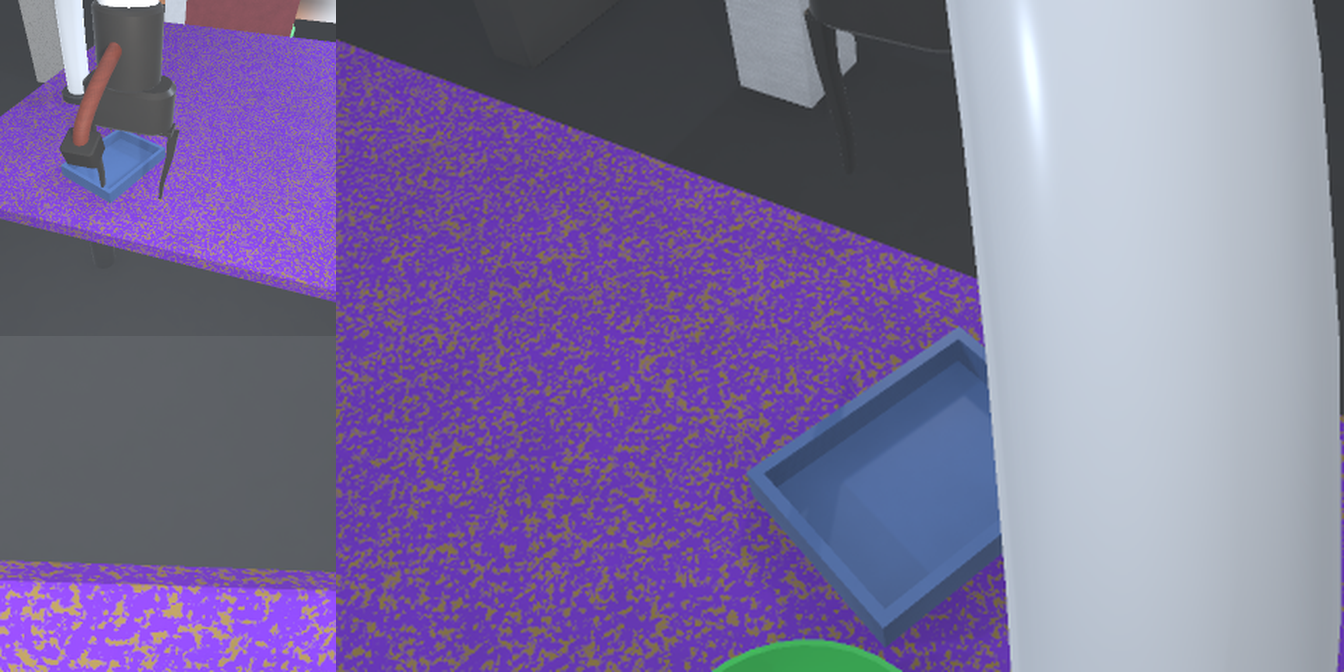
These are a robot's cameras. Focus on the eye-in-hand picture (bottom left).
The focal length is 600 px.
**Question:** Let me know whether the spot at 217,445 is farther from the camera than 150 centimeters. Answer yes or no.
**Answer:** No

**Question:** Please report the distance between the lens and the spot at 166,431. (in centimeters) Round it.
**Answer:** The spot at 166,431 sits about 97 centimeters away.

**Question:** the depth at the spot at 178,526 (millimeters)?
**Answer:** Approximately 1002 millimeters.

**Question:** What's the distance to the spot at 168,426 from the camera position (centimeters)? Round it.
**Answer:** Maybe 96 centimeters.

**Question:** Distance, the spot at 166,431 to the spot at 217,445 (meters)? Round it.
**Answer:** I get 0.09 meters.

